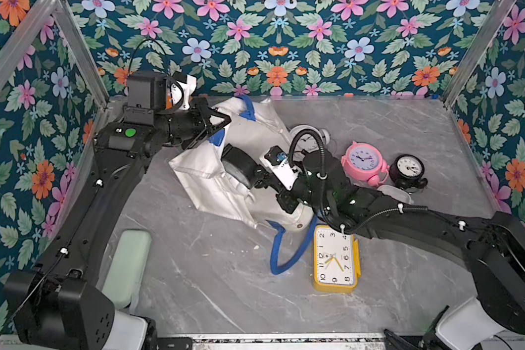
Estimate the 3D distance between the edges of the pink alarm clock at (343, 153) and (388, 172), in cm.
14.0
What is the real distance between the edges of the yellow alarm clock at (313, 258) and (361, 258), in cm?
11.3
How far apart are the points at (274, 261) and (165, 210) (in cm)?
35.5
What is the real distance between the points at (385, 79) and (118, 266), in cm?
97.3
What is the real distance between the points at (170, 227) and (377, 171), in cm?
58.8
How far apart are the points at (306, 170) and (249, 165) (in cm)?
18.2
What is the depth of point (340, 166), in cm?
65.7
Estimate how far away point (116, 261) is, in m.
0.862
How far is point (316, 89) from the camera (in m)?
1.249
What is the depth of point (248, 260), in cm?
89.5
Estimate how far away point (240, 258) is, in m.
0.900
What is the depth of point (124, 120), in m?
0.593
